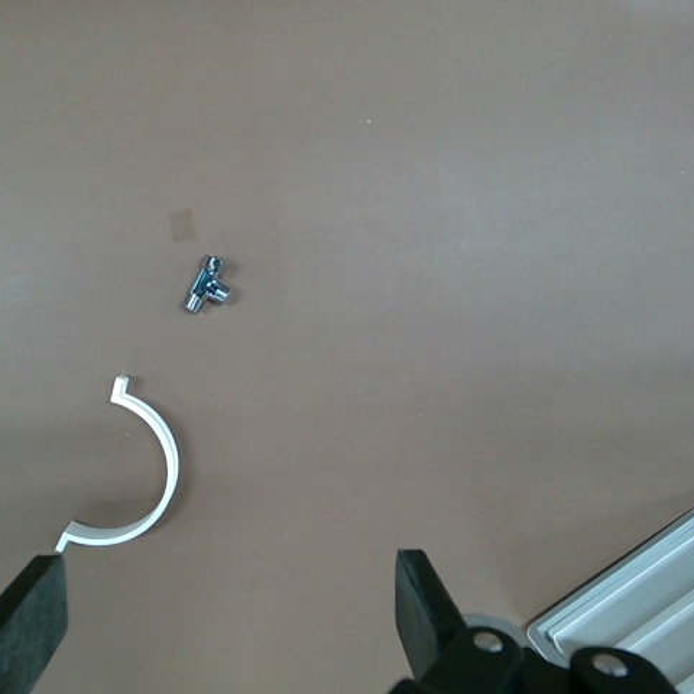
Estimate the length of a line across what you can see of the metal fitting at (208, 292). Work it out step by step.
Actual span: about 5.6 cm
Edges: (199, 312), (223, 263)
Apparent span = sqrt((223 - 199)^2 + (312 - 263)^2) = 55 px
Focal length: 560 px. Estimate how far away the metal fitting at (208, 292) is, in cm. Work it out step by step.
Depth = focal length * actual span / apparent span = 560 * 5.6 / 55 = 57.0 cm
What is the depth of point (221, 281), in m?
0.575
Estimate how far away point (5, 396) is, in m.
0.586
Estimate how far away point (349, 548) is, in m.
0.597
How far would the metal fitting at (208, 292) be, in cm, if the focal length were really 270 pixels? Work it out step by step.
Depth = focal length * actual span / apparent span = 270 * 5.6 / 55 = 27.5 cm
